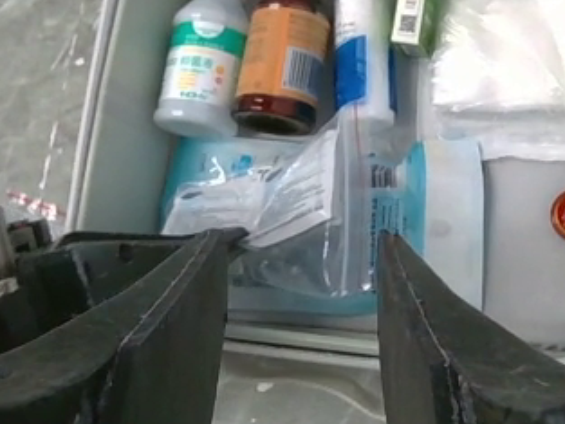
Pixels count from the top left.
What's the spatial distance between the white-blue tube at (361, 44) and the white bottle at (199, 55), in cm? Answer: roughly 8.7 centimeters
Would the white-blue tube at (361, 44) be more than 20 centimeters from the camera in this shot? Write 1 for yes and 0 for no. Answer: 1
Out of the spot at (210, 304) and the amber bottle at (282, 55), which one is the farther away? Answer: the amber bottle at (282, 55)
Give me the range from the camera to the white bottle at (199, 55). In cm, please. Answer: roughly 37.5 centimeters
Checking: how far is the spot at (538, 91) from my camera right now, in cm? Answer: roughly 32.8 centimeters
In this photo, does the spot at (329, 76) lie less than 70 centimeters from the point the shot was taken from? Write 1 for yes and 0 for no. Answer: 1
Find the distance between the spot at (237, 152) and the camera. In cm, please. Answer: roughly 38.4 centimeters
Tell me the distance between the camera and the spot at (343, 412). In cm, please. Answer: roughly 36.5 centimeters
